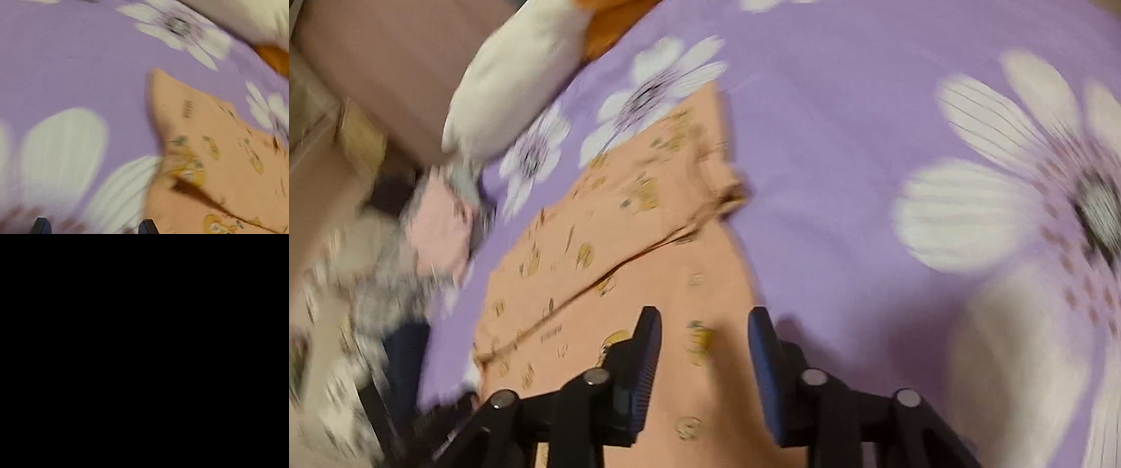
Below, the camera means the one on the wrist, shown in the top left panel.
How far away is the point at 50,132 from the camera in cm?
14.9

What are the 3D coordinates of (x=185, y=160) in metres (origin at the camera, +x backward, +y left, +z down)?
(-0.165, -0.030, 0.031)

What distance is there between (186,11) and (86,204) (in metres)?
0.490

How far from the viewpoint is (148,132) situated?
0.200 meters

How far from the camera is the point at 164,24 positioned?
476mm

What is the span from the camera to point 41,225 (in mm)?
87

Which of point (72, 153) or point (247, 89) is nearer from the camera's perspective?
point (72, 153)

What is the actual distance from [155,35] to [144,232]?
1.186ft

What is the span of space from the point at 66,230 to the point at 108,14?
0.364 meters

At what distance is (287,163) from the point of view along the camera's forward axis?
329 mm

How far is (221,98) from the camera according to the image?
353mm

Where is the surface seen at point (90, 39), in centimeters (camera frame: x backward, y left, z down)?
(-27.8, 6.3, -10.0)

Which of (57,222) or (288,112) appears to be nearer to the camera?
(57,222)

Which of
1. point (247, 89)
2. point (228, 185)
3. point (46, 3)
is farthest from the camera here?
point (247, 89)

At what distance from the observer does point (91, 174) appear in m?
0.142

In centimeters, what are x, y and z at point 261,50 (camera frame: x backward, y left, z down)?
(-54.2, -30.9, -18.6)

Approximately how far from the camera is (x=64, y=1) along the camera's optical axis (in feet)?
1.147

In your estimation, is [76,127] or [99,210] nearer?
[99,210]

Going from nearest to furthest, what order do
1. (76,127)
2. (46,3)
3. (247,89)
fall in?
(76,127) → (46,3) → (247,89)

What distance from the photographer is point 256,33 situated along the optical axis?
19.68 inches

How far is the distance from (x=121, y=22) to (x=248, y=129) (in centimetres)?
26.2

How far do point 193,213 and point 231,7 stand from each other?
475 mm

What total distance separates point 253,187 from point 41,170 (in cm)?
21.0
